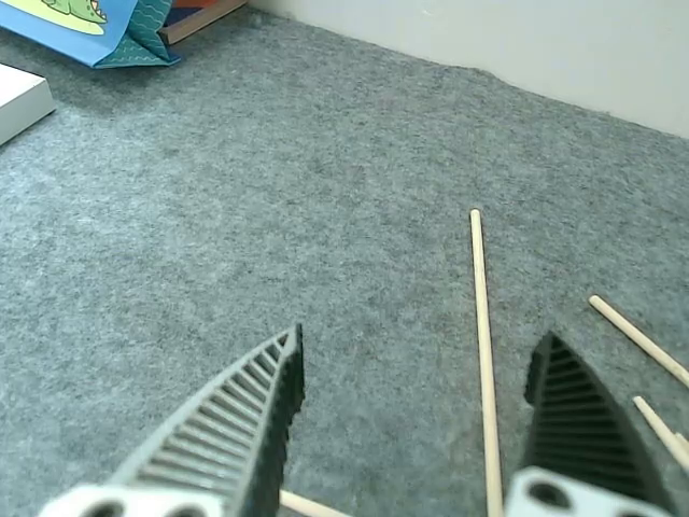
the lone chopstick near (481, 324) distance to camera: 0.240 m
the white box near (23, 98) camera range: 0.302 m
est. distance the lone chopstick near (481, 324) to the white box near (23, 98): 0.304 m
